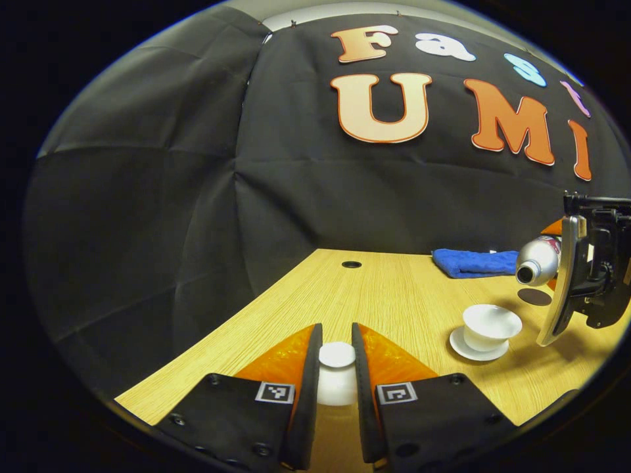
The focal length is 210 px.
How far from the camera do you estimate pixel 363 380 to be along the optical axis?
73mm

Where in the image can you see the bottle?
(536, 261)

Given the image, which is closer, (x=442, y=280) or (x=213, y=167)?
(x=442, y=280)

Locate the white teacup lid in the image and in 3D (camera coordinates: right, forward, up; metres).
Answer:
(336, 355), at (0.011, 0.101, -0.076)

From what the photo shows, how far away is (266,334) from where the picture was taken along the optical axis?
0.266 m

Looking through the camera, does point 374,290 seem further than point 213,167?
No

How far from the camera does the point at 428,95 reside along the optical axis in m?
0.449

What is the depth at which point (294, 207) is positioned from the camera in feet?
2.281

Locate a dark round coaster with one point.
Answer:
(534, 297)

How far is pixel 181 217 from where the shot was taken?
17.89 inches

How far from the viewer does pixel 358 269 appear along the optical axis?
570 millimetres

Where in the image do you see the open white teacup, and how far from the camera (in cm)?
(491,325), 16.2 cm

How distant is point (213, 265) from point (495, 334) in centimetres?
67.0

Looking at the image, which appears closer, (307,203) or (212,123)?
(212,123)

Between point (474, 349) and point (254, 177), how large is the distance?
0.742m

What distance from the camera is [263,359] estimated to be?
0.304 ft

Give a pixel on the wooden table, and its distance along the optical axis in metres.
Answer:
[371,295], 0.411 metres

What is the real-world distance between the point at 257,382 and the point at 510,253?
787 mm

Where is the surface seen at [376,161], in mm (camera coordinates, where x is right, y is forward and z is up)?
(182, 589, 264)

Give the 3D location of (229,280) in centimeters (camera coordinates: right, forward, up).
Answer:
(-29.3, 65.2, -16.6)

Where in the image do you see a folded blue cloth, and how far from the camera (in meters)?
(476, 261), 0.449 meters

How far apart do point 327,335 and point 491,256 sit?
57.5 centimetres

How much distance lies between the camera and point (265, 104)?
0.587 m
